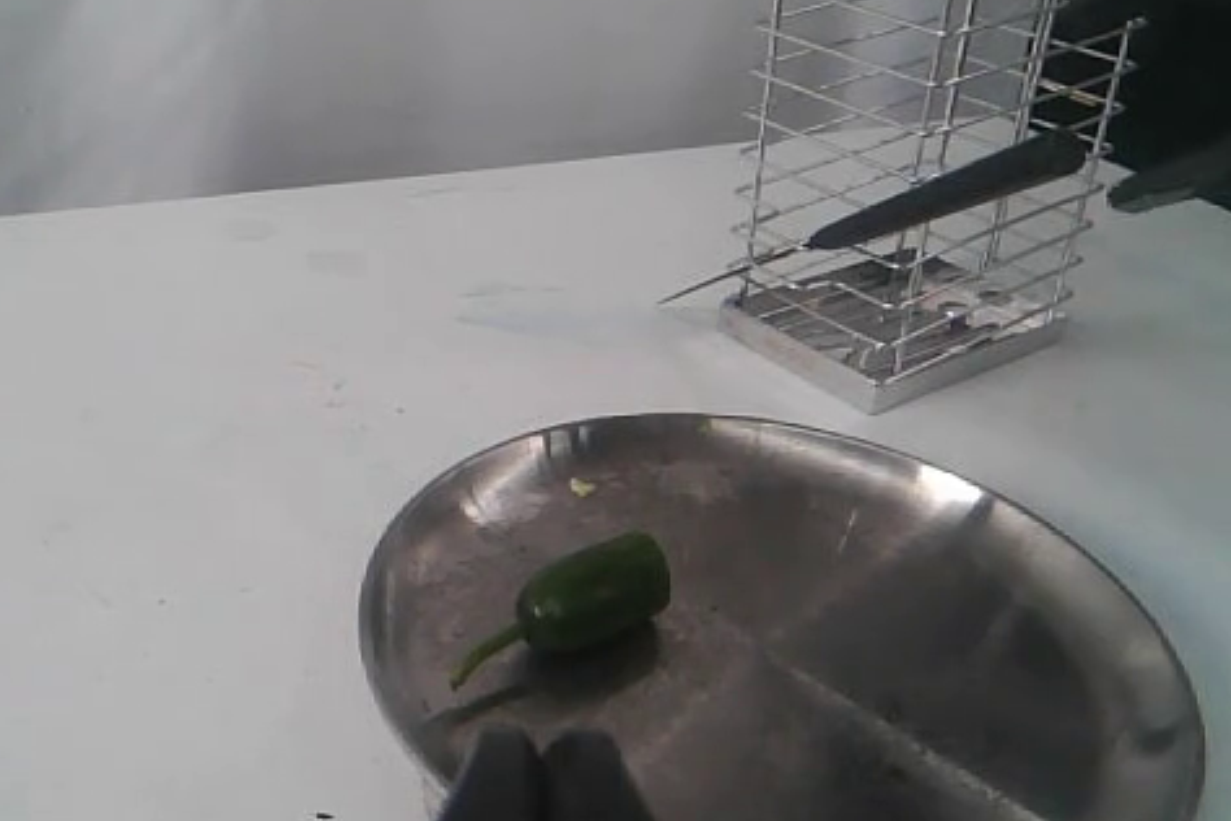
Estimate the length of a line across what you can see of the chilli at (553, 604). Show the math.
Real size ≈ 2.8 cm
Endpoints: (542, 569), (570, 653)
Size in the image = √((570 − 542)² + (653 − 569)²) = 89 px
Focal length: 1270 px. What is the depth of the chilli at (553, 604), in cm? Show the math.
Depth = focal length × real size ÷ size in the image = 1270 × 2.8 ÷ 89 = 40.0 cm
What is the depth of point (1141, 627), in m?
0.408
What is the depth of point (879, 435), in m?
0.544
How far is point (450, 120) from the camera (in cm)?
83.5
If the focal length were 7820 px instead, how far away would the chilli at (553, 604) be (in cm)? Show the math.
Depth = focal length × real size ÷ size in the image = 7820 × 2.8 ÷ 89 = 246.0 cm
